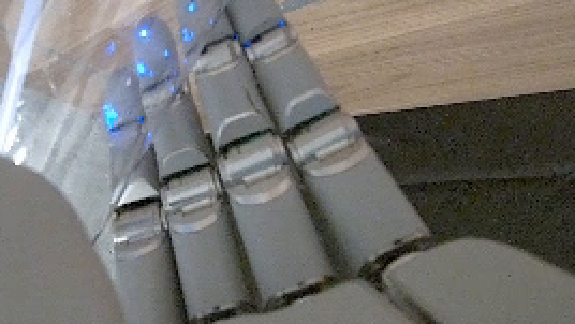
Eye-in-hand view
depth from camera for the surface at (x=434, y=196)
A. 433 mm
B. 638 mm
B
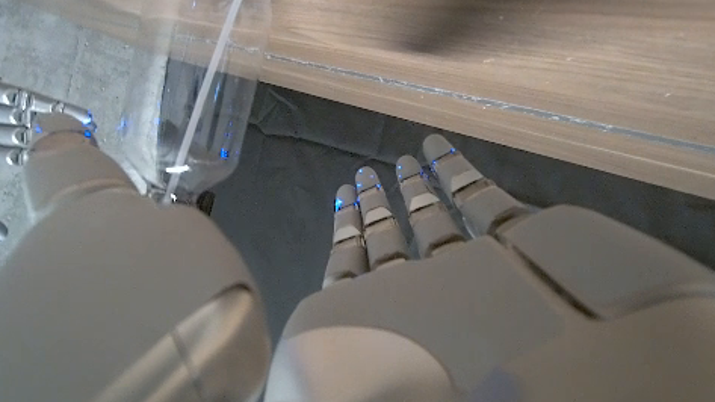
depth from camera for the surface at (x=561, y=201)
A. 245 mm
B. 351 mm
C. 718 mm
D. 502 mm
D
